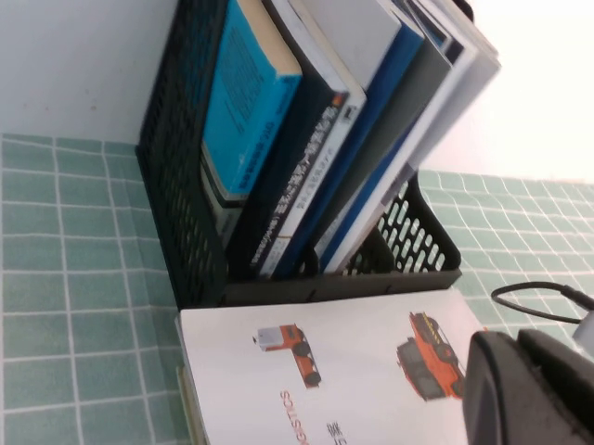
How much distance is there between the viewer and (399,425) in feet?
1.433

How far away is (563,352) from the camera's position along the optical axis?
0.101 m

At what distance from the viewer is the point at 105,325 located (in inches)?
18.57

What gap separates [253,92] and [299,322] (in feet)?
0.621

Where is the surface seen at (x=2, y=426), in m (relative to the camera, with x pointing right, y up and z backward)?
(-0.202, -0.136, -0.388)

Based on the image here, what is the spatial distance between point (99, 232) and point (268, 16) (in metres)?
0.262

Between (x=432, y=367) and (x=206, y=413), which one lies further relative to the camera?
(x=432, y=367)

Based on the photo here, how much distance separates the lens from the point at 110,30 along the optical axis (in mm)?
540

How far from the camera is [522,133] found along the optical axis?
35.60 inches

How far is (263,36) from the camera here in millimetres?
392

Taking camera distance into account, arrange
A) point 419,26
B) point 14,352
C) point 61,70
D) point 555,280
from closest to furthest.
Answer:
point 419,26 → point 14,352 → point 61,70 → point 555,280

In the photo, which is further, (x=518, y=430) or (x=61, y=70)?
(x=61, y=70)

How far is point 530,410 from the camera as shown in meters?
0.083

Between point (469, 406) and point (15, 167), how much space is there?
548 millimetres

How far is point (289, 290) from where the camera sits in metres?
0.463

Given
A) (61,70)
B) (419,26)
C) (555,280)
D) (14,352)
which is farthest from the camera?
(555,280)

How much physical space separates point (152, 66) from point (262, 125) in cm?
24.7

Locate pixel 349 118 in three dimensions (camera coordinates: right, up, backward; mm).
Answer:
(33, 72, -372)

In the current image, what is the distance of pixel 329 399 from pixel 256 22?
280 mm

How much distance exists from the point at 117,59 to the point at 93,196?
0.453 feet

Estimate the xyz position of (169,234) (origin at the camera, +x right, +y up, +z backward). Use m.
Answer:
(-0.125, -0.006, -0.547)

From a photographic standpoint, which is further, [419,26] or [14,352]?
[14,352]

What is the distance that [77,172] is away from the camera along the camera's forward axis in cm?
58.4
